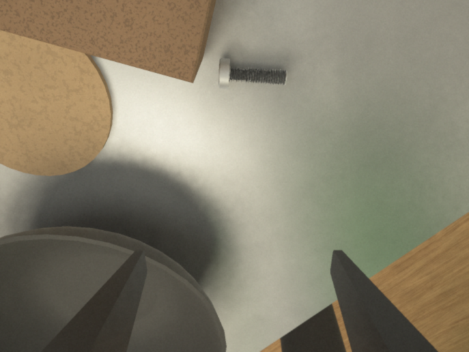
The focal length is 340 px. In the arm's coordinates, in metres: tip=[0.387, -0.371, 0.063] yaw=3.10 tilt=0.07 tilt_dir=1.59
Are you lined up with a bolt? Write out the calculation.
Bolt: pixel (249, 75)
Going straight down, the gripper lands at: (237, 155)
Offset right in the picture ≈ 0.007 m
Offset up in the picture ≈ 0.051 m
Picture right, in the arm's axes = (cos(yaw), sin(yaw)) = (cos(3.10), sin(3.10)) = (-0.999, 0.042)
Picture up, in the arm's axes = (-sin(yaw), cos(yaw)) = (-0.042, -0.999)
Move = offset right × picture right + offset up × picture up = 0.007 × (-0.999, 0.042) + 0.051 × (-0.042, -0.999) = (-0.009, -0.051) m
Target = tip + move = (0.387, -0.371) + (-0.009, -0.051) = (0.378, -0.422) m
Distance to move = √((-0.009)² + (-0.051)²) = 0.052 m
Lined up (within 0.02 m)? 0.052 ≥ 0.02, so no
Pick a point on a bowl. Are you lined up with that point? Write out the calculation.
Bowl: pixel (78, 272)
Going straight down, the gripper lands at: (237, 155)
Offset right in the picture ≈ -0.116 m
Offset up in the picture ≈ -0.093 m
Picture right, in the arm's axes = (cos(yaw), sin(yaw)) = (cos(3.10), sin(3.10)) = (-0.999, 0.042)
Picture up, in the arm's axes = (-sin(yaw), cos(yaw)) = (-0.042, -0.999)
Move = offset right × picture right + offset up × picture up = -0.116 × (-0.999, 0.042) + (-0.093) × (-0.042, -0.999) = (0.120, 0.088) m
Target = tip + move = (0.387, -0.371) + (0.120, 0.088) = (0.507, -0.283) m
Distance to move = √(0.120² + 0.088²) = 0.149 m
Lined up (within 0.02 m)? 0.149 ≥ 0.02, so no
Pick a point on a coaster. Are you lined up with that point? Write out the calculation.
Coaster: pixel (50, 107)
Going straight down, the gripper lands at: (237, 155)
Offset right in the picture ≈ -0.102 m
Offset up in the picture ≈ 0.033 m
Picture right, in the arm's axes = (cos(yaw), sin(yaw)) = (cos(3.10), sin(3.10)) = (-0.999, 0.042)
Picture up, in the arm's axes = (-sin(yaw), cos(yaw)) = (-0.042, -0.999)
Move = offset right × picture right + offset up × picture up = -0.102 × (-0.999, 0.042) + 0.033 × (-0.042, -0.999) = (0.101, -0.037) m
Target = tip + move = (0.387, -0.371) + (0.101, -0.037) = (0.488, -0.408) m
Distance to move = √(0.101² + (-0.037)²) = 0.108 m
Lined up (within 0.02 m)? 0.108 ≥ 0.02, so no
